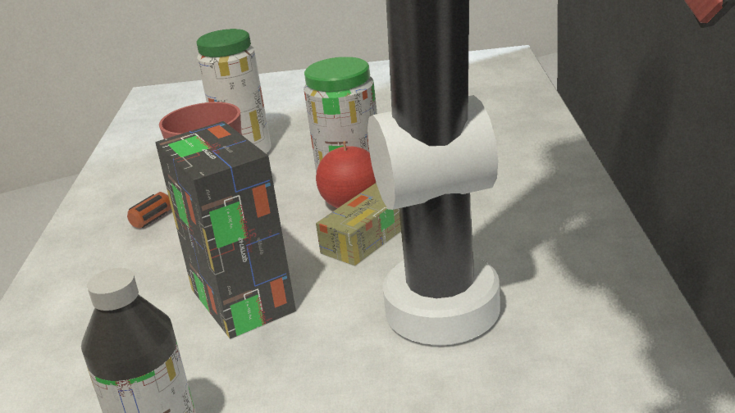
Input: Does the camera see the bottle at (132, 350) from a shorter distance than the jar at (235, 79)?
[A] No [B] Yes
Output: B
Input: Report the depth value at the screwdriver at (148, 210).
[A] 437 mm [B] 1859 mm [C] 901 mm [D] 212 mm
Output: C
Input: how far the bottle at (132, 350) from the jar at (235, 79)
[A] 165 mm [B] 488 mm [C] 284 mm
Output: B
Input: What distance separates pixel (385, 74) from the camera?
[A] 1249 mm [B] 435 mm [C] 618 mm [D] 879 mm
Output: A
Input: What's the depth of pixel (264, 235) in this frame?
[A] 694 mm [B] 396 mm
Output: A
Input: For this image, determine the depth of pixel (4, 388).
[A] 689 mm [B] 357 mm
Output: A
